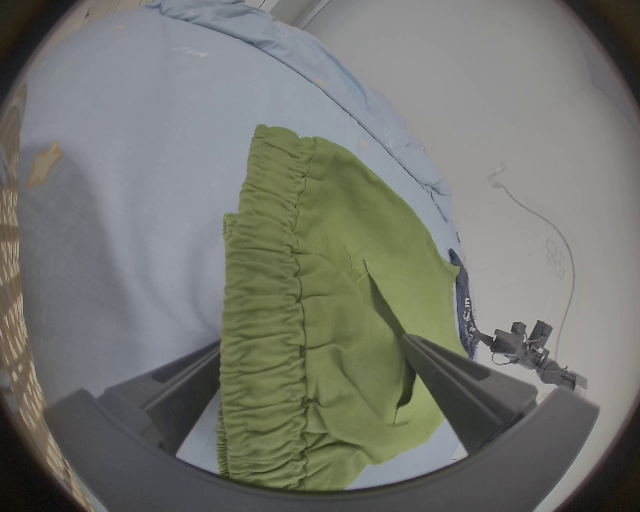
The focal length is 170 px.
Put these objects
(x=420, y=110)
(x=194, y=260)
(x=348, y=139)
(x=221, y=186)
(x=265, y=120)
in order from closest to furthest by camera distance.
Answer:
(x=194, y=260) < (x=221, y=186) < (x=265, y=120) < (x=348, y=139) < (x=420, y=110)

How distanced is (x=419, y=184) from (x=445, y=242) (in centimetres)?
24.8

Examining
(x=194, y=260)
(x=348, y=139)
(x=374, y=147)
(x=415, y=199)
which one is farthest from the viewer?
(x=415, y=199)

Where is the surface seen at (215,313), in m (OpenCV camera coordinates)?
(-0.055, 0.030, 0.080)

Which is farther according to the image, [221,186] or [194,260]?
[221,186]

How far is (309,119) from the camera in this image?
20.4 cm

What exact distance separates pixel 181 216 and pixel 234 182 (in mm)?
45

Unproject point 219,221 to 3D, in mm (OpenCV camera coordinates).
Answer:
(-61, -21, 95)

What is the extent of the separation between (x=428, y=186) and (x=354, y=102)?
48.6 cm

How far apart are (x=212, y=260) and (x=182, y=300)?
27mm

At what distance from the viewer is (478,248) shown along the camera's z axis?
2.702ft

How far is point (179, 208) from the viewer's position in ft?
0.263

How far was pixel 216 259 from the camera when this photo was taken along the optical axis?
0.290 feet

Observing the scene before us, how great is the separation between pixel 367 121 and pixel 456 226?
1032 millimetres

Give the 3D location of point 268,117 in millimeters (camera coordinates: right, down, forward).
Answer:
(-56, -151, 151)

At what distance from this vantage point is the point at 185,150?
0.289 ft

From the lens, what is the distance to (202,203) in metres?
0.090

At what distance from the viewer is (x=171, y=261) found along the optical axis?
0.235 ft

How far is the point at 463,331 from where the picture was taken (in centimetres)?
41.1

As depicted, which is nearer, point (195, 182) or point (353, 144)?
point (195, 182)

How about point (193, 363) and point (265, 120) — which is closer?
point (193, 363)

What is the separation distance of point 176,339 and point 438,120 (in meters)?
1.759

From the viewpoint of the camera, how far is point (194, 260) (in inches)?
3.15
